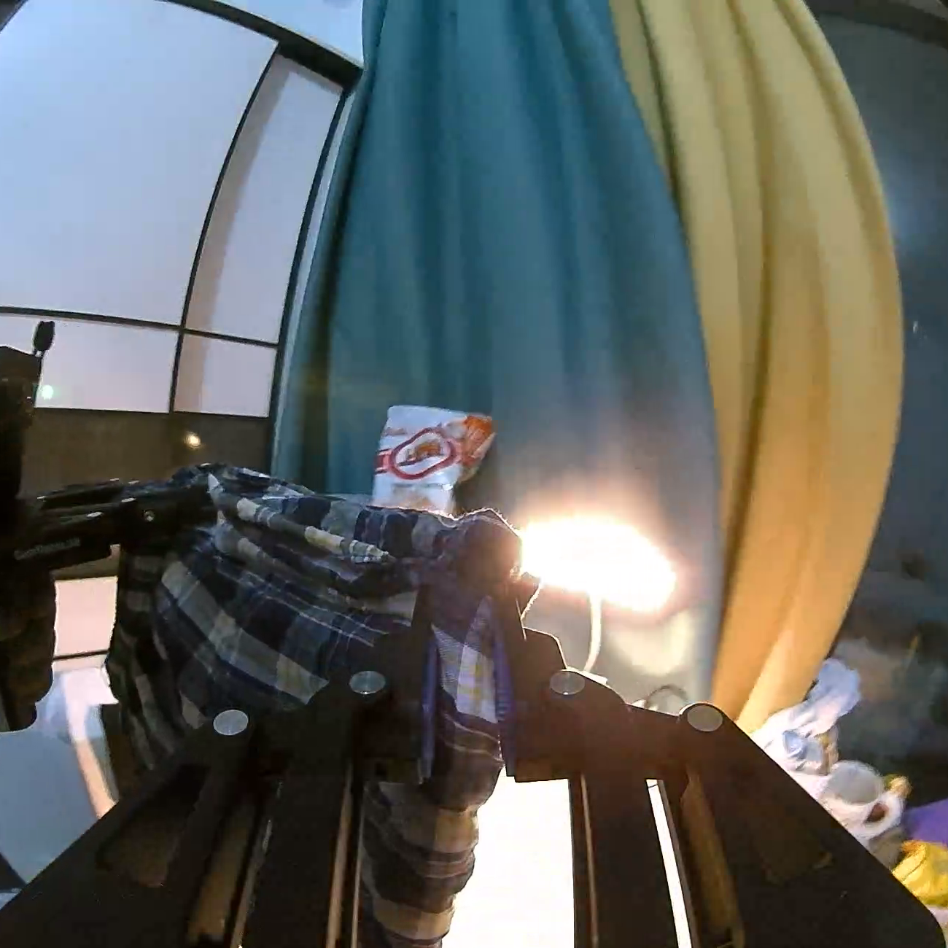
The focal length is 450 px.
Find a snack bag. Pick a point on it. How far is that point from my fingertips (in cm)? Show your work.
Where the fingertips would meet: pixel (467, 601), depth ≈ 12.9 cm
Snack bag: pixel (430, 449), depth ≈ 67.9 cm
Forward = object depth - fingertip depth = 67.9 - 12.9 = 55.0 cm
Right of the fingertips ≈ -5.1 cm
Down from the fingertips ≈ -7.9 cm
Straight-line distance = √(forward² + right² + down²) = √(55.0² + (-5.1)² + (-7.9)²) = 55.8 cm
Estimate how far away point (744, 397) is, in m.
0.43
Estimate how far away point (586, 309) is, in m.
0.49
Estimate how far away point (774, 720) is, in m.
0.38
